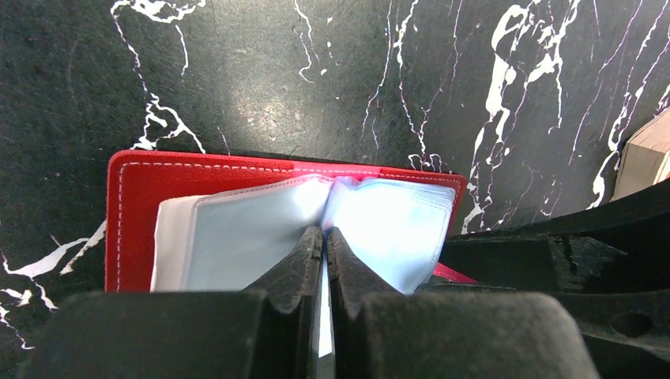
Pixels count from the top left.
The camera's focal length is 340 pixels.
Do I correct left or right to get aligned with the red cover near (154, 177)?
left
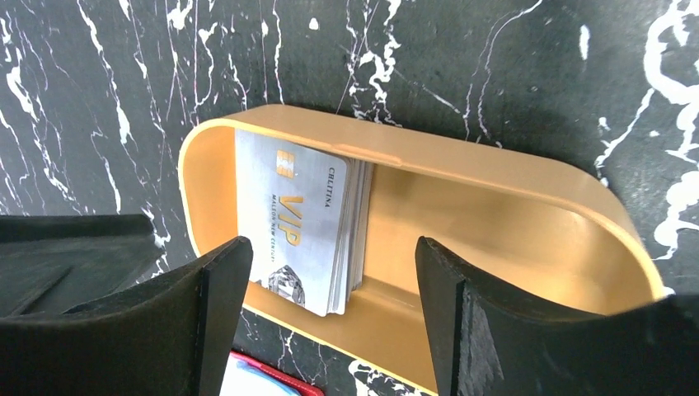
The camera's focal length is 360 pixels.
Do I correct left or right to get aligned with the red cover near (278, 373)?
left
